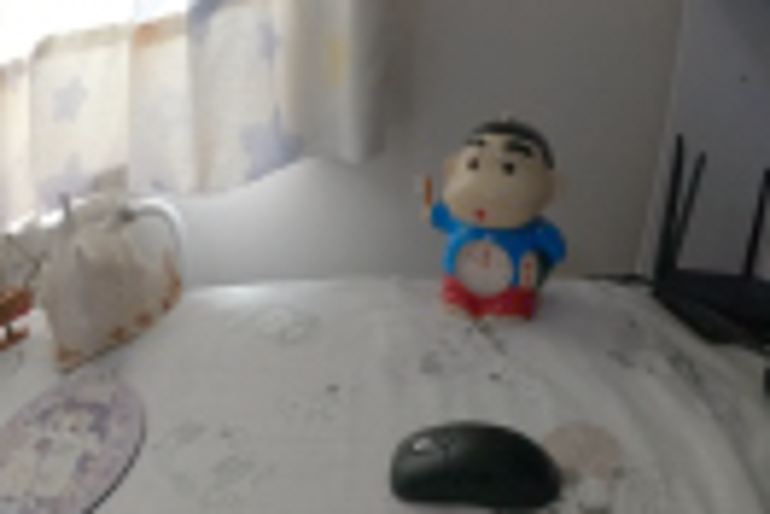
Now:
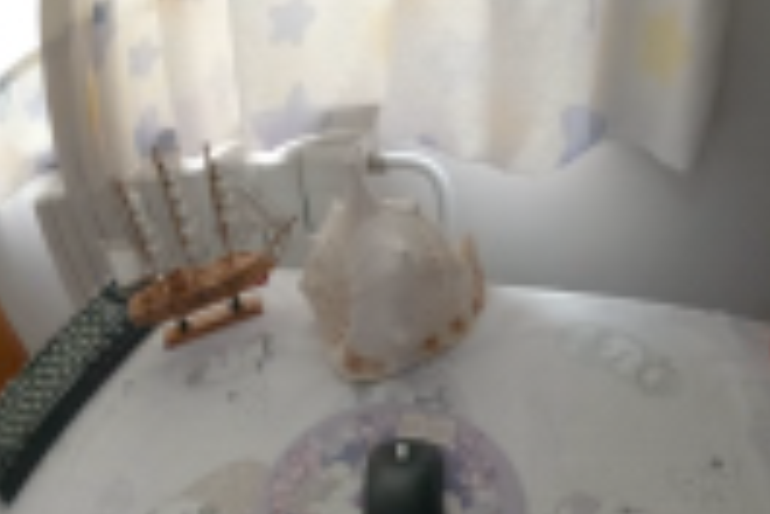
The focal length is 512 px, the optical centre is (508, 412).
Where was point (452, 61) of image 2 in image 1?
[166, 111]
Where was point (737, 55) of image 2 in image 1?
[418, 50]
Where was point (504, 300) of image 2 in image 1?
[195, 299]
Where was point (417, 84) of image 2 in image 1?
[145, 137]
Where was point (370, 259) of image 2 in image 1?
[65, 265]
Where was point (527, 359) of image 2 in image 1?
[190, 336]
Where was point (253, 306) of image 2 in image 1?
[21, 332]
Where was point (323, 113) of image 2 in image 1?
[94, 177]
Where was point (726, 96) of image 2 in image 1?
[411, 90]
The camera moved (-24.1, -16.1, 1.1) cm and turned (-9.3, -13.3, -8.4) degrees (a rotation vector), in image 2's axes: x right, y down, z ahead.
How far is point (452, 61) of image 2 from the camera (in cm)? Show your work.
Match in image 1: (166, 111)
Lens distortion: too large to triangulate
Depth by eye ≈ 52.7 cm
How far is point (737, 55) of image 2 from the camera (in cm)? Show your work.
Match in image 1: (418, 50)
Lens distortion: too large to triangulate
Depth by eye ≈ 54.2 cm
